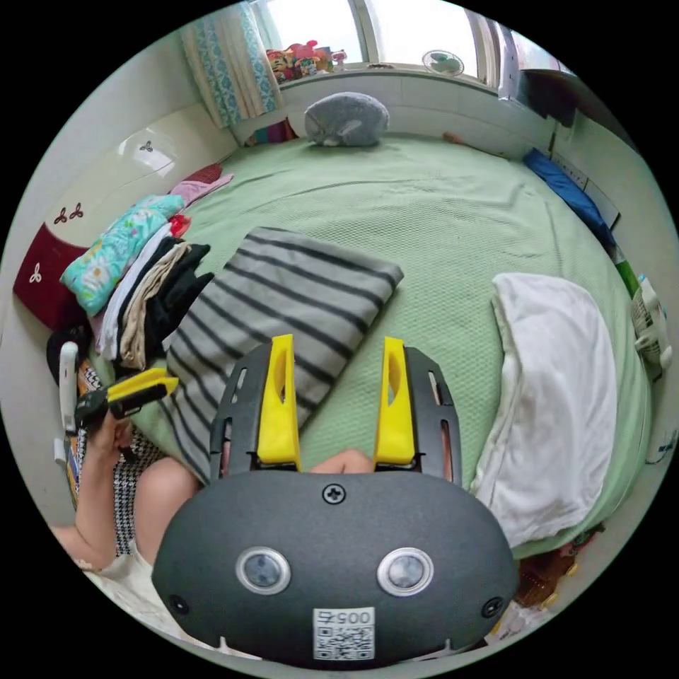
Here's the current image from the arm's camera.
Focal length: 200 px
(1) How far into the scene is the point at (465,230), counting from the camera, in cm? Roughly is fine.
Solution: 29
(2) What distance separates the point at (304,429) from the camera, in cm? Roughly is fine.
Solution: 21
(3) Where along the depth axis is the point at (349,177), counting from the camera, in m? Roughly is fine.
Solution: 0.44
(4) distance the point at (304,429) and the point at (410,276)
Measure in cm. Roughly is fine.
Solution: 25
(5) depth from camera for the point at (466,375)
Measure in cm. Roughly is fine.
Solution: 19
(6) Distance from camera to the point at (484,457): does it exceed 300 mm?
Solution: No
